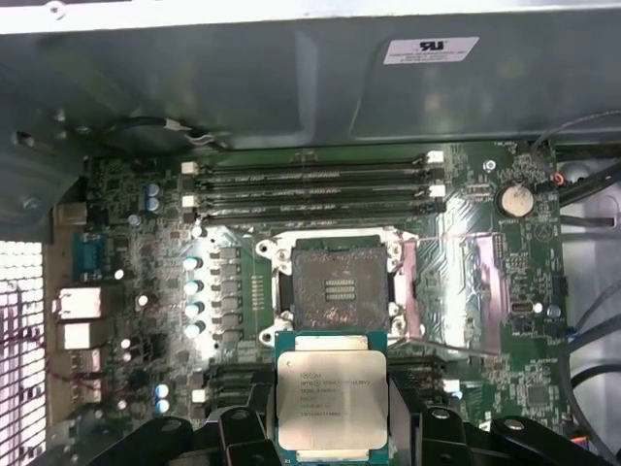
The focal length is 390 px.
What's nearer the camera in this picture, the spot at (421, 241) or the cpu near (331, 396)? the cpu near (331, 396)
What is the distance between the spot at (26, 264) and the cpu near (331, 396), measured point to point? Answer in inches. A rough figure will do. 7 in
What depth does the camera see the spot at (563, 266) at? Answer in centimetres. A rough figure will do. 24 cm
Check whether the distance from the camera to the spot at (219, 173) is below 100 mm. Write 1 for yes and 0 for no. 0
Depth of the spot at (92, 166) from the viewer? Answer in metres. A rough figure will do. 0.25 m
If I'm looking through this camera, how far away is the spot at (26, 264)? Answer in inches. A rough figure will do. 8 in
